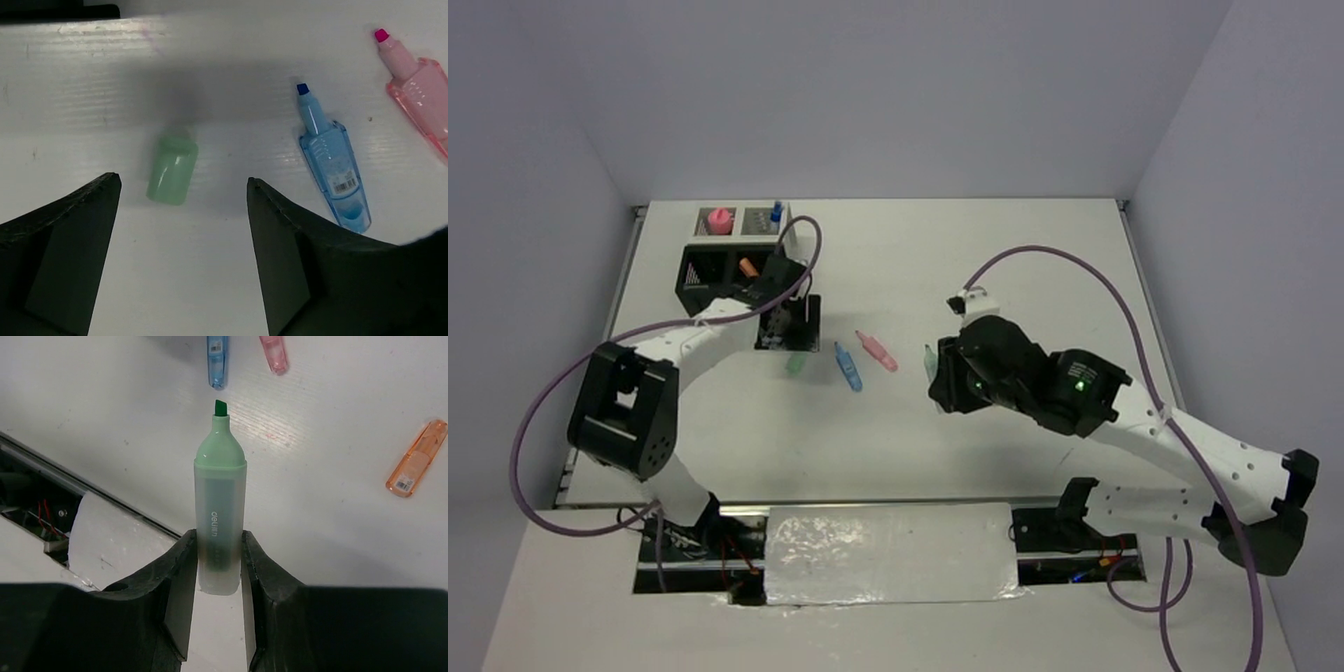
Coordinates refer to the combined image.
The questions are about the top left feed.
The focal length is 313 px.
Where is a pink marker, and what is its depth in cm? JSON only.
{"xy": [419, 93], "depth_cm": 17.1}
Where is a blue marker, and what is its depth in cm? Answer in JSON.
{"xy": [333, 165], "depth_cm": 18.5}
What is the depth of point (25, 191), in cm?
19.9
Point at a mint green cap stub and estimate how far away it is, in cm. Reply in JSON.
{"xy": [172, 169], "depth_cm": 18.2}
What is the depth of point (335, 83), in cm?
17.9
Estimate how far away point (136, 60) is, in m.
0.171
